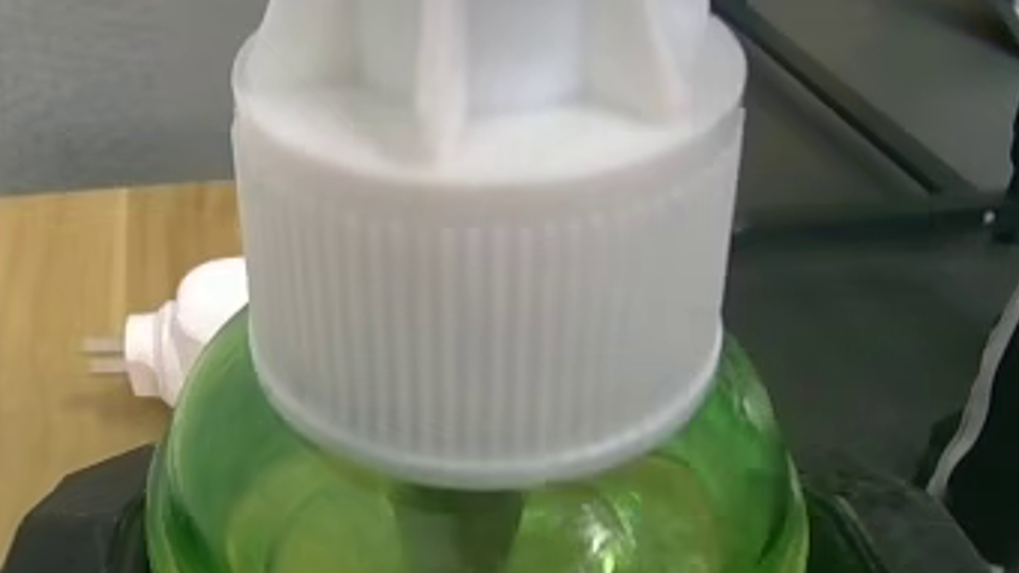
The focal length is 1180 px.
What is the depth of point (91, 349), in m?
0.385
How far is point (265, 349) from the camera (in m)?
0.065
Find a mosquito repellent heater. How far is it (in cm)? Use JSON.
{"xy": [181, 319], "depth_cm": 36.3}
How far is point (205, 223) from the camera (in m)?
0.501
